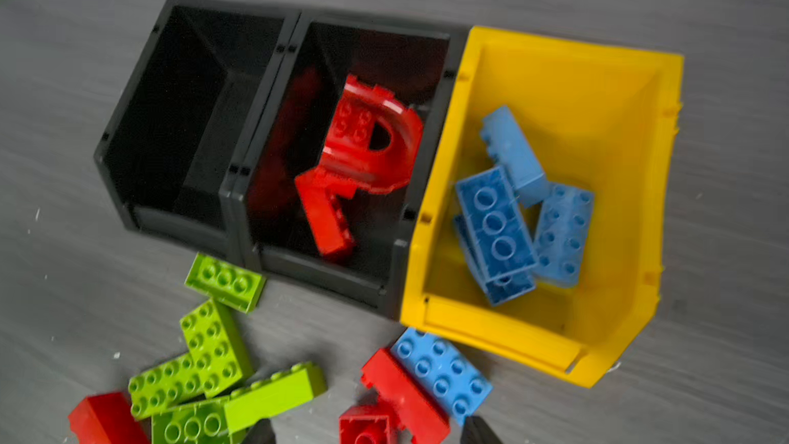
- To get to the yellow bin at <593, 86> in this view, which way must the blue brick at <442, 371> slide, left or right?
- Right
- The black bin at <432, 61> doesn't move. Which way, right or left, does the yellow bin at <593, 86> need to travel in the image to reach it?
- Left
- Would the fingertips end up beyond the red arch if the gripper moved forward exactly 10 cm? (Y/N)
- N
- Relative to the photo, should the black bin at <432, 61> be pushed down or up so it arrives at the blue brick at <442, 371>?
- Down
